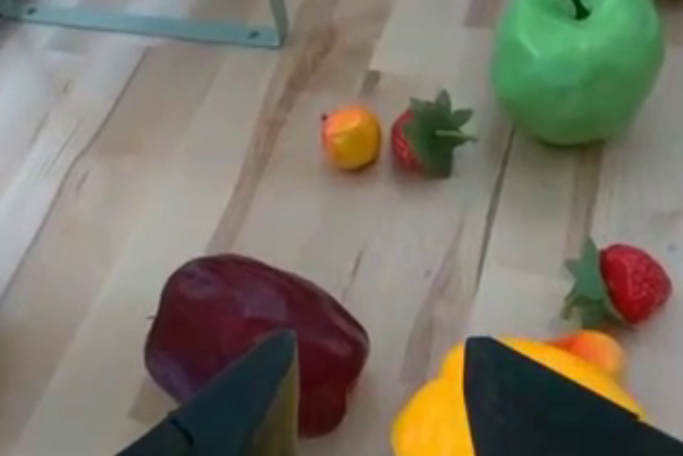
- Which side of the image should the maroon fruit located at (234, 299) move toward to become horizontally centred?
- right
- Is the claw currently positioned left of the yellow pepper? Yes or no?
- yes
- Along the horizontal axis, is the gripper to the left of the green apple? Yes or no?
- yes
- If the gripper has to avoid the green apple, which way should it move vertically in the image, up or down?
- down
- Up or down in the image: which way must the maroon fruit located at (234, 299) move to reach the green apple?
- up
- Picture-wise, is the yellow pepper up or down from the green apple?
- down
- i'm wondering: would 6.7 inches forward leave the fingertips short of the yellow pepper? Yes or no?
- no
